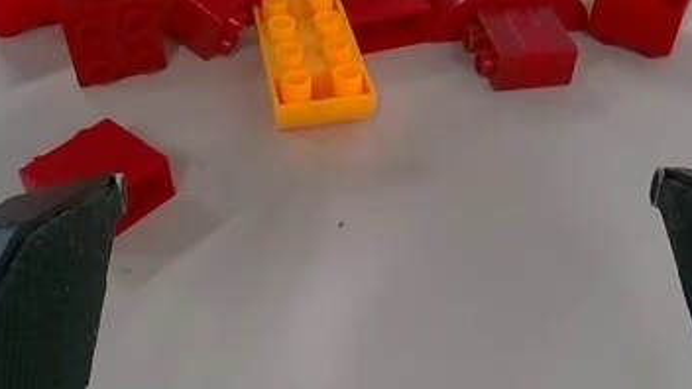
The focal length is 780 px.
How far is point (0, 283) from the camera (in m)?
0.068
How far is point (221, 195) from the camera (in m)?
0.230
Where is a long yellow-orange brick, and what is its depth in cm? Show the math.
Location: (315, 54)
Opposite edges: (263, 65), (358, 47)
Size in the image = √((358 − 263)² + (65 − 47)²) = 97 px
Actual size ≈ 3.1 cm
Depth = focal length × actual size ÷ size in the image = 780 × 3.1 ÷ 97 = 24.9 cm
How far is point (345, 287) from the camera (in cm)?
20.7
